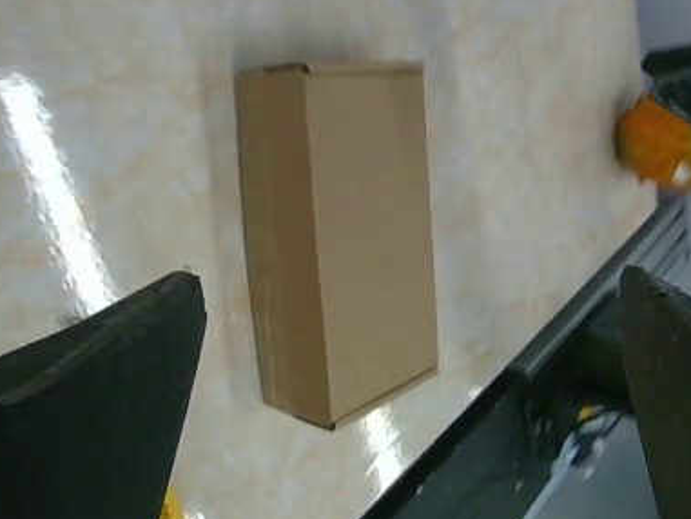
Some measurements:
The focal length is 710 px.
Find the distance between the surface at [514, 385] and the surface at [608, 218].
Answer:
approx 22.4 cm
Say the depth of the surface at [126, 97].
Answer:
It's about 32.2 cm away.
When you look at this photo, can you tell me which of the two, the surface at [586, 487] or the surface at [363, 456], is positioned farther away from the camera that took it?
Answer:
It would be the surface at [586, 487].
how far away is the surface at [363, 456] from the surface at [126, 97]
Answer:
Estimated: 26.8 cm.
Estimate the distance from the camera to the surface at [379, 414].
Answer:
Approximately 47.3 cm.
